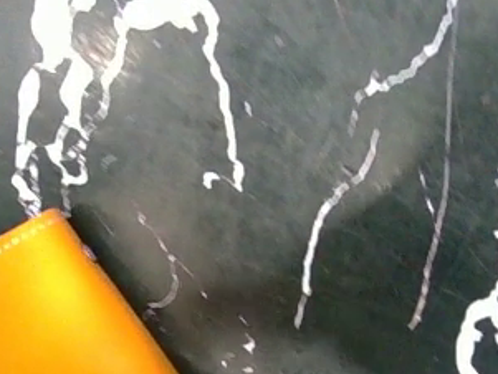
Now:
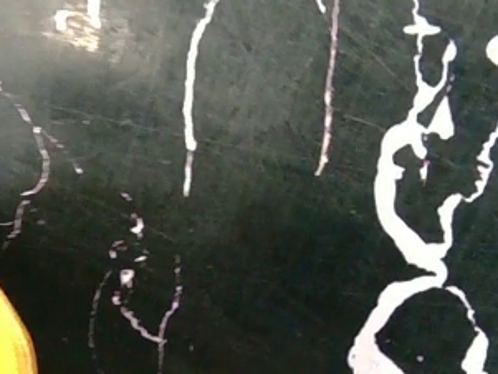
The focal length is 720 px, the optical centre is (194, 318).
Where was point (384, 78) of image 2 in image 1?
[474, 266]
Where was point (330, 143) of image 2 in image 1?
[424, 306]
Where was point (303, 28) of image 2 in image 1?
[413, 220]
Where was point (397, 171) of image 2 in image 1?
[477, 335]
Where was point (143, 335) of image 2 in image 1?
out of view
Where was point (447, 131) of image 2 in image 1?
out of view
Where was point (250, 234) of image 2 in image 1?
[347, 364]
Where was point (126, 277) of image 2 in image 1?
out of view
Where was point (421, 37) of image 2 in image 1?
out of view
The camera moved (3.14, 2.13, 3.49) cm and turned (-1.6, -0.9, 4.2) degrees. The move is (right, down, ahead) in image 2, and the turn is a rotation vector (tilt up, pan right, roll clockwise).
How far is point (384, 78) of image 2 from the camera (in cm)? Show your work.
Match in image 1: (474, 266)
Lens distortion: small
Corrected for the turn = (474, 266) rotated by (1.6, 0.9, -4.2) degrees = (483, 224)
Parallax in y = 224 − 78 = 146 px
Pixels from centre = 224 − 318 = -94 px
Depth = (focal length × move down − pixels from centre × move ahead) ÷ parallax = (720 × 2.13 − (-94) × 3.49) ÷ 146 = (1533.6 − (-328.06)) ÷ 146 = 1861.66 ÷ 146 = 12.8 cm
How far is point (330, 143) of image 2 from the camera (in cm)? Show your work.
Match in image 1: (424, 306)
Lens distortion: small
Corrected for the turn = (424, 306) rotated by (1.6, 0.9, -4.2) degrees = (435, 268)
Parallax in y = 268 − 143 = 125 px
Pixels from centre = 268 − 318 = -50 px
Depth = (focal length × move down − pixels from centre × move ahead) ÷ parallax = (720 × 2.13 − (-50) × 3.49) ÷ 125 = (1533.6 − (-174.5)) ÷ 125 = 1708.1 ÷ 125 = 13.7 cm
